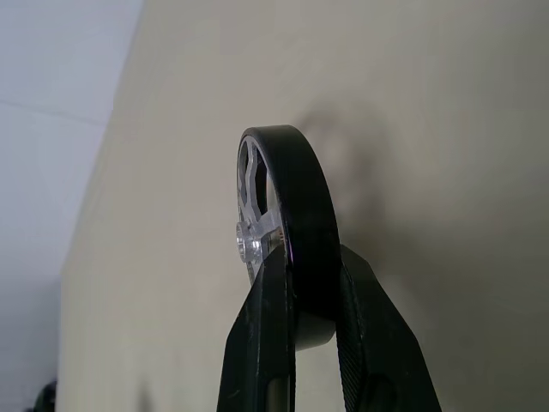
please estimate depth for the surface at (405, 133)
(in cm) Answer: roughly 11.2 centimeters
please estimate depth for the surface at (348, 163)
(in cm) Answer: roughly 13.1 centimeters
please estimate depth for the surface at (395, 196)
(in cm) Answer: roughly 11.2 centimeters
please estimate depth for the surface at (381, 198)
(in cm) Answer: roughly 11.7 centimeters
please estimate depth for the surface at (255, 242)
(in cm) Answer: roughly 12.9 centimeters
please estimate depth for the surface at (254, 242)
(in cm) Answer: roughly 13.0 centimeters
